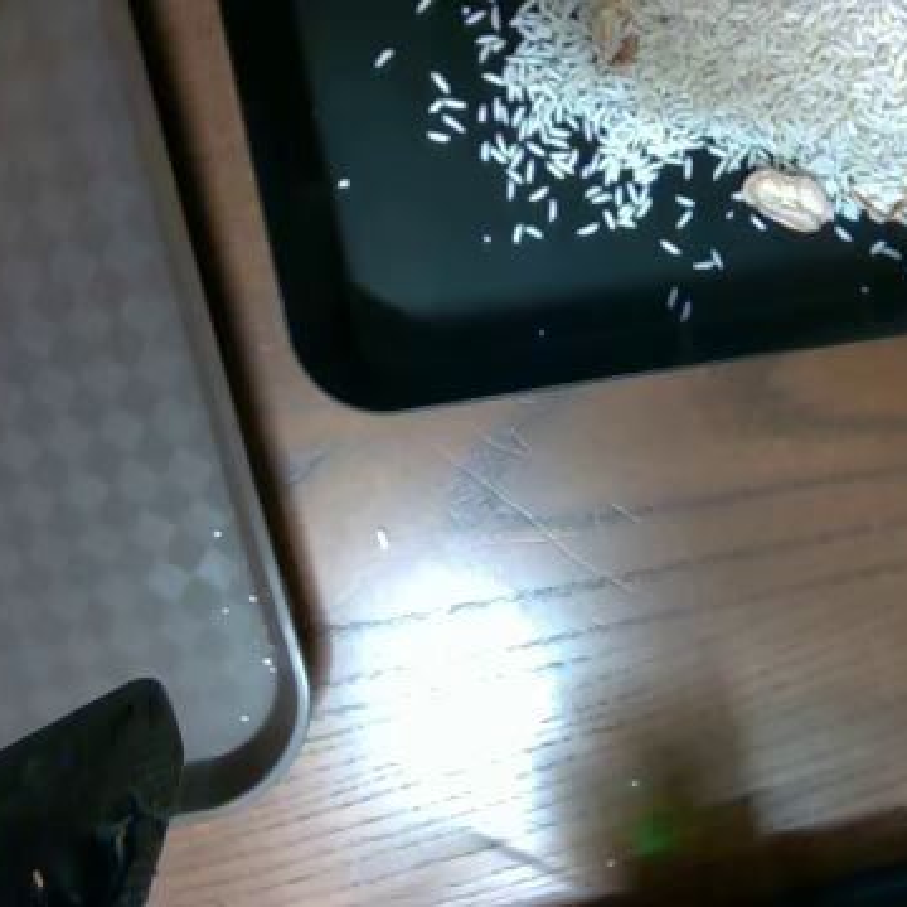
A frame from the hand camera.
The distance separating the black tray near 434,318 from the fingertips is 187mm.
